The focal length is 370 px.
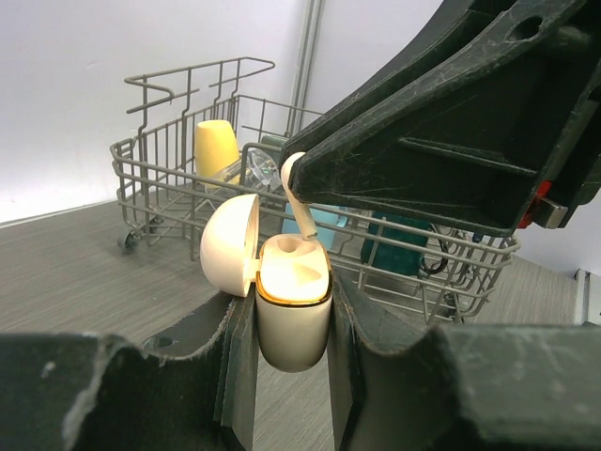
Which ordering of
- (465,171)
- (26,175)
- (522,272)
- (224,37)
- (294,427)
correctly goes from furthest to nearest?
(224,37) > (522,272) > (26,175) > (294,427) > (465,171)

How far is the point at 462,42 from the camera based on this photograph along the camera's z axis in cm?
12.8

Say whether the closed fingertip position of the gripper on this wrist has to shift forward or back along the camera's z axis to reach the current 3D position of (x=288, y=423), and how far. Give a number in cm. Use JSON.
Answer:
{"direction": "forward", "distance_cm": 18.7}

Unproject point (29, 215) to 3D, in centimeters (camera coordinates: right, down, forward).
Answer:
(-44.2, -2.0, 59.2)

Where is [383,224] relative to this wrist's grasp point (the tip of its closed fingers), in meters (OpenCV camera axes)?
(0.095, -0.022, 0.263)

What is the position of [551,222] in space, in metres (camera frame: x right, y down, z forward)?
(0.089, -0.002, 0.130)

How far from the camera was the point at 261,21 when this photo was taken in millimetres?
787

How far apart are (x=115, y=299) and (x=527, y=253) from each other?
765 mm

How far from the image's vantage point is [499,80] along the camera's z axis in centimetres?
10.9

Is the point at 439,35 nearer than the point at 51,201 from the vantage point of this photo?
Yes

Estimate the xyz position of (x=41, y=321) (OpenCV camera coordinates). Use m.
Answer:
(-0.277, 0.101, 0.390)

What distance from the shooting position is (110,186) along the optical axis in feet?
2.23

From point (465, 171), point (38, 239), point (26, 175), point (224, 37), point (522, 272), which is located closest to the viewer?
point (465, 171)

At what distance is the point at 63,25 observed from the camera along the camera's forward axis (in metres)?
0.52

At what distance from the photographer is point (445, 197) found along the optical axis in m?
0.13

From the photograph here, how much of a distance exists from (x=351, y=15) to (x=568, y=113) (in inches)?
34.05

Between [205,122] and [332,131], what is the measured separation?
0.56 metres

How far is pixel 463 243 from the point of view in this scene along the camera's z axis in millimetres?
377

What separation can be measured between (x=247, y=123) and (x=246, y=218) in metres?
0.82

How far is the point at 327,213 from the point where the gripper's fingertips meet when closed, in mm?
361

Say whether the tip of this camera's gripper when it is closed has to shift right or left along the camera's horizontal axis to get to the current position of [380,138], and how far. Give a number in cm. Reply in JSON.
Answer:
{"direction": "right", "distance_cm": 2.8}

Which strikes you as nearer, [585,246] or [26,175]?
[26,175]

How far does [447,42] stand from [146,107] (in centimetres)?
40.8

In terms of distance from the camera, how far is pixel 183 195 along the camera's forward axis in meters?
0.69

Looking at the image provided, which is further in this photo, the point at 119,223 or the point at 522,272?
the point at 522,272

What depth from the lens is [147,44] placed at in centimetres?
62.3
